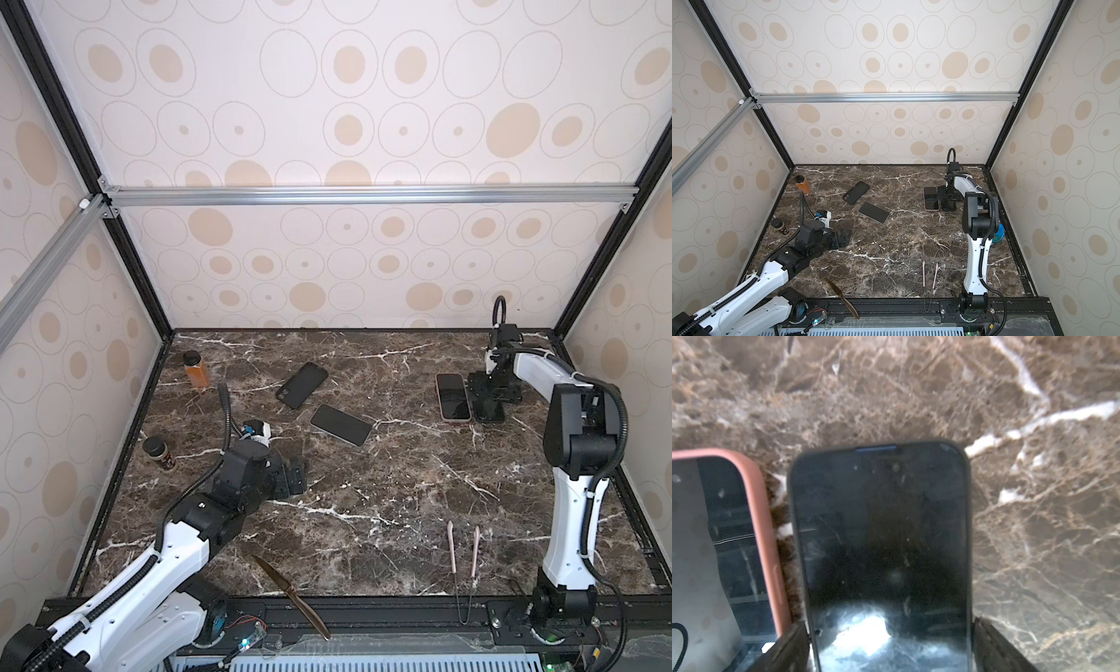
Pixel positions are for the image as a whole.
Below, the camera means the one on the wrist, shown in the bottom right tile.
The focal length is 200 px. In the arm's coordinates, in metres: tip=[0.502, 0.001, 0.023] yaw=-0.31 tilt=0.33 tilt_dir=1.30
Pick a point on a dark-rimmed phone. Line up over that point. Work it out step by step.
Dark-rimmed phone: at (880, 540)
Where the gripper would land: (888, 632)
Gap right in the image: about -0.004 m
Gap up in the image: about 0.042 m
Image right, in the arm's axes = (cos(yaw), sin(yaw)) = (cos(-0.31), sin(-0.31)) = (0.952, -0.305)
Image up, in the arm's axes = (-sin(yaw), cos(yaw)) = (0.305, 0.952)
Move = gap right * image right + gap up * image up = -0.004 * (0.952, -0.305) + 0.042 * (0.305, 0.952) = (0.009, 0.041) m
New position = tip + move = (0.502, 0.001) + (0.009, 0.041) = (0.511, 0.042) m
Distance to move = sqrt(0.009^2 + 0.041^2) = 0.042 m
Already lined up (within 0.02 m)? 0.042 >= 0.02, so no
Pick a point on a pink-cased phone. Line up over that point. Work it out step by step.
Pink-cased phone: at (679, 555)
Where the gripper would land: (888, 632)
Gap right in the image: about -0.088 m
Gap up in the image: about 0.035 m
Image right, in the arm's axes = (cos(yaw), sin(yaw)) = (cos(-0.31), sin(-0.31)) = (0.952, -0.305)
Image up, in the arm's axes = (-sin(yaw), cos(yaw)) = (0.305, 0.952)
Move = gap right * image right + gap up * image up = -0.088 * (0.952, -0.305) + 0.035 * (0.305, 0.952) = (-0.073, 0.060) m
New position = tip + move = (0.502, 0.001) + (-0.073, 0.060) = (0.429, 0.061) m
Distance to move = sqrt((-0.073)^2 + 0.060^2) = 0.094 m
Already lined up (within 0.02 m)? 0.094 >= 0.02, so no
